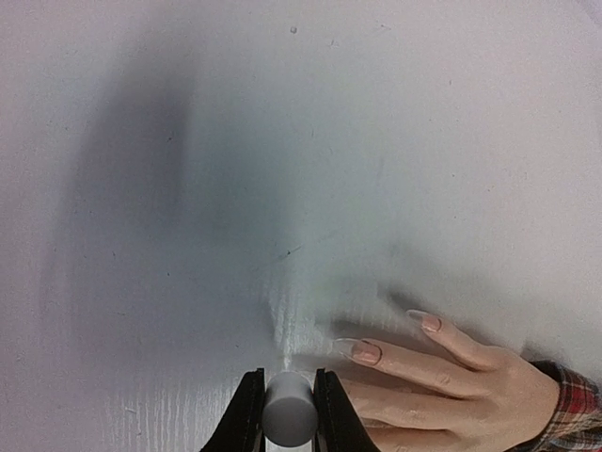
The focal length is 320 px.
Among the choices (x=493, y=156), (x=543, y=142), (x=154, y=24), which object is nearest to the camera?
(x=154, y=24)

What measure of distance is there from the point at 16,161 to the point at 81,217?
4.8cm

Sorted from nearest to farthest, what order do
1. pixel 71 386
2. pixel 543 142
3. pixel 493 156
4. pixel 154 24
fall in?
pixel 71 386 → pixel 154 24 → pixel 493 156 → pixel 543 142

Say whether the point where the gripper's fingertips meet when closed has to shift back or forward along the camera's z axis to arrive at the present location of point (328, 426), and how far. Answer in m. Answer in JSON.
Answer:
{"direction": "back", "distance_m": 0.032}

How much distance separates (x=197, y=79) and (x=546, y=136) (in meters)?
0.281

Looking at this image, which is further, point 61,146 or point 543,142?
point 543,142

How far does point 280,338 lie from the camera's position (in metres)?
0.139

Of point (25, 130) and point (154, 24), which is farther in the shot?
point (154, 24)

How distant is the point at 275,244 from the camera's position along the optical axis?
0.142 metres

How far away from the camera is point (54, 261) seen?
0.114 metres

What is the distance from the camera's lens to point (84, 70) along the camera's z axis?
123 mm

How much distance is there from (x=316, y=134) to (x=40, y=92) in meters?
0.143

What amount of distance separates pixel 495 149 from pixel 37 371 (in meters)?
0.300

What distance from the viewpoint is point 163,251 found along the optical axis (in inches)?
5.05

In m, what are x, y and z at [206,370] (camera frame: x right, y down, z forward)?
(-0.038, 0.067, 0.128)

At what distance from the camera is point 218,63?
0.142m

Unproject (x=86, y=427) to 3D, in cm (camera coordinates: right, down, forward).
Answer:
(-9.9, 9.9, 10.8)

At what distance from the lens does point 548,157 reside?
0.702 feet

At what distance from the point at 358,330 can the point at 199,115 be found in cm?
12.7

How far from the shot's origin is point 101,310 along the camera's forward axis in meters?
0.118

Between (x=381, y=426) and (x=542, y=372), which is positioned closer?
(x=381, y=426)

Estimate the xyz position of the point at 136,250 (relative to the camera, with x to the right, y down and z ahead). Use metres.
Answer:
(-0.067, 0.013, 0.125)

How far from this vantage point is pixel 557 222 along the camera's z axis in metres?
0.210

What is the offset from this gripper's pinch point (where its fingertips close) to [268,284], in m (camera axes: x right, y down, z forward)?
(-0.011, -0.023, 0.046)

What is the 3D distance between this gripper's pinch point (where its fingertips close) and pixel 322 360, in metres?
0.053

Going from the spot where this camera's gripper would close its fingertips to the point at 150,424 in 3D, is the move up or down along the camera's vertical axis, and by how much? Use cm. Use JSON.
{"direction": "down", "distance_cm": 4.3}

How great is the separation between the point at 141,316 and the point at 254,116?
10.4 centimetres
